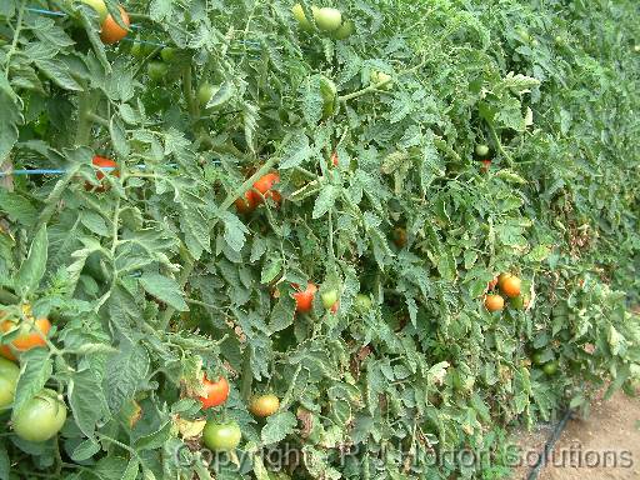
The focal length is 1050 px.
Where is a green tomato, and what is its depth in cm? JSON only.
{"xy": [40, 418], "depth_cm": 132.6}
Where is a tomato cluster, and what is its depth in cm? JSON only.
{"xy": [324, 21], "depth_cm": 205.7}
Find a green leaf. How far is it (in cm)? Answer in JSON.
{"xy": [34, 263], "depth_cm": 136.7}
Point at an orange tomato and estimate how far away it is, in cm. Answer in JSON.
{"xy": [114, 29], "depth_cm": 158.6}
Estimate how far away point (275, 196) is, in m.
2.04
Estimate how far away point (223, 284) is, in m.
1.94
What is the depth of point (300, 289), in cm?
201.6
